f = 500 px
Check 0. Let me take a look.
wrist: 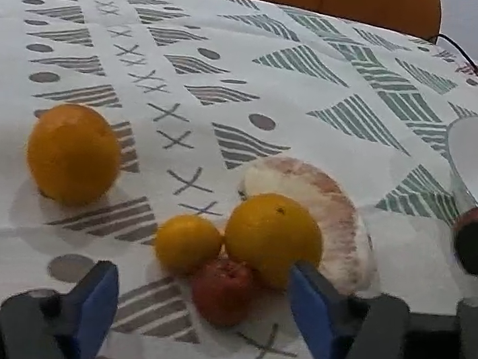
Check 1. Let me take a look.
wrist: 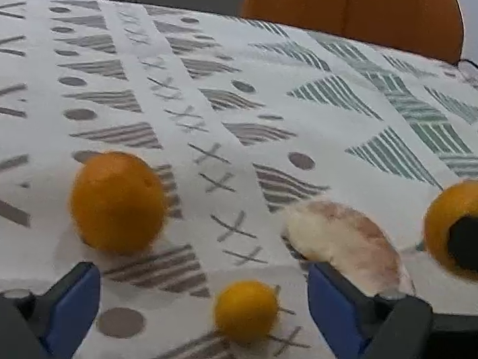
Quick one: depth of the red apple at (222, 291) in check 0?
Roughly 17.0 cm.
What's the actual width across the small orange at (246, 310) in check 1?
Roughly 2.4 cm.
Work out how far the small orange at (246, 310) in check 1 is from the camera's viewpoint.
Roughly 17.6 cm.
